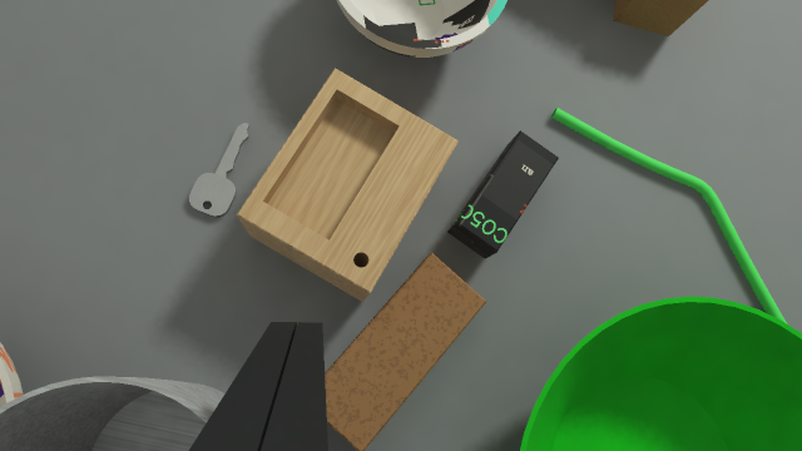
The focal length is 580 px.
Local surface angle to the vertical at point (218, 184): 89 deg
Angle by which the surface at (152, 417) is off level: 0 deg
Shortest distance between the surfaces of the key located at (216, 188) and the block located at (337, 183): 1.5 cm
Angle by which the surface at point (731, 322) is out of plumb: 27 deg
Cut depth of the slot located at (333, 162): 1.0 cm
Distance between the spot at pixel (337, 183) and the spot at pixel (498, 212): 7.4 cm
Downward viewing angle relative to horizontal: 76 deg
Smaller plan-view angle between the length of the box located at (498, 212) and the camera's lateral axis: 55 deg
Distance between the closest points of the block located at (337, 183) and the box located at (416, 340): 0.8 cm
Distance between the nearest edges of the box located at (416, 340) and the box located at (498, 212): 1.6 cm
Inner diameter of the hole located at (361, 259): 0.6 cm
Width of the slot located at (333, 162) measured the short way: 3.0 cm
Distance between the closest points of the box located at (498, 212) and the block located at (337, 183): 1.8 cm
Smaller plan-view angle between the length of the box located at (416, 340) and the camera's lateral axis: 49 deg
